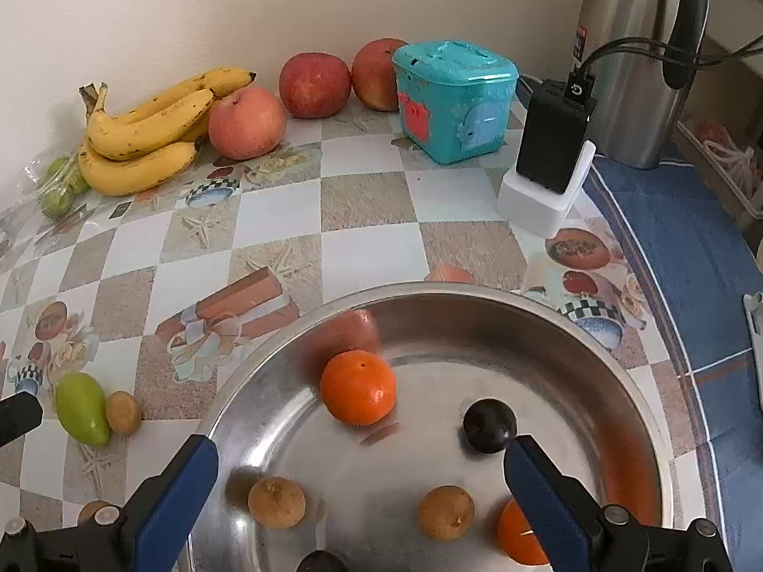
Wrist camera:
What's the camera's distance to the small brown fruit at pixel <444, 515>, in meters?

Approximately 0.14 meters

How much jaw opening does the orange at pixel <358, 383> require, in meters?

Approximately 0.04 meters

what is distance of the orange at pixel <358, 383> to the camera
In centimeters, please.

Approximately 16 centimeters

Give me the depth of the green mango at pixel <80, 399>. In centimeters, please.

Approximately 18 centimeters

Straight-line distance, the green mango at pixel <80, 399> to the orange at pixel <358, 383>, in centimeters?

Approximately 17 centimeters

